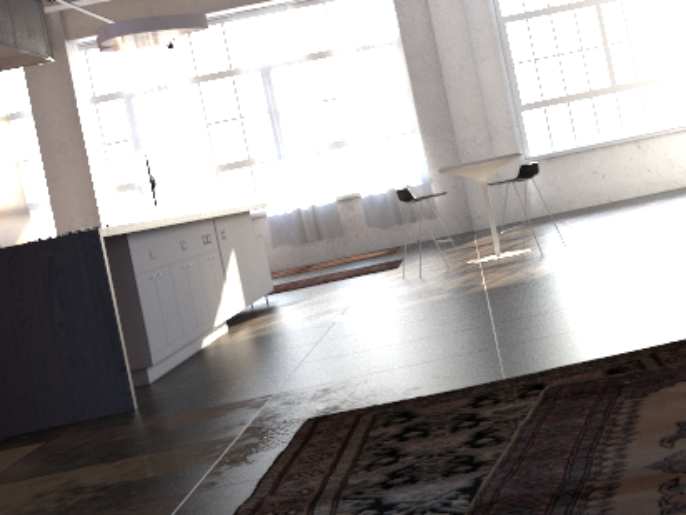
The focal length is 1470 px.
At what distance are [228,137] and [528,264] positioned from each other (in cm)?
1007

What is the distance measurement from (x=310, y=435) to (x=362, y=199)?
1570 centimetres

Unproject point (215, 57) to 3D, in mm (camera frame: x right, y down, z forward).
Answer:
(-1837, -2909, 21667)

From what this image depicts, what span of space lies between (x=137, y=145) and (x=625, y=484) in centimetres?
1853

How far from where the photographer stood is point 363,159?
21.4 m

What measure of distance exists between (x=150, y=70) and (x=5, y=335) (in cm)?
1407

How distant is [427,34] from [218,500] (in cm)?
1701

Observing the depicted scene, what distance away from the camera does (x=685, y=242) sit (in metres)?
11.1

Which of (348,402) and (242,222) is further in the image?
(242,222)

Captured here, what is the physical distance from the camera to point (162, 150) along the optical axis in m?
21.7

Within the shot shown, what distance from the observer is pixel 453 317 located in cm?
915

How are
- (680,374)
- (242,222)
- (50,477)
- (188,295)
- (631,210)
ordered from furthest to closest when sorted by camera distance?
(631,210) → (242,222) → (188,295) → (50,477) → (680,374)

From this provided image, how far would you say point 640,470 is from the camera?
3.72 meters

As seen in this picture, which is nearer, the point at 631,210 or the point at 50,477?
the point at 50,477

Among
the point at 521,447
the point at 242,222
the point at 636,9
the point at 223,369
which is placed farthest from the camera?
the point at 636,9

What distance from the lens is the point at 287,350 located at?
932 cm

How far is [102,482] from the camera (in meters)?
5.74

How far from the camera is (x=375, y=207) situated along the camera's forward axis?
2129cm

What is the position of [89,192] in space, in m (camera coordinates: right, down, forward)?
(-3.13, -0.83, 18.91)

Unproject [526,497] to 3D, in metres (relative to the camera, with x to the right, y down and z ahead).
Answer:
(0.46, 0.60, 3.70)

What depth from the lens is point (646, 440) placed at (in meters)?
4.08

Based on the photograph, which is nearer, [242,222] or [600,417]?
[600,417]

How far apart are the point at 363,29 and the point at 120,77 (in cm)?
358
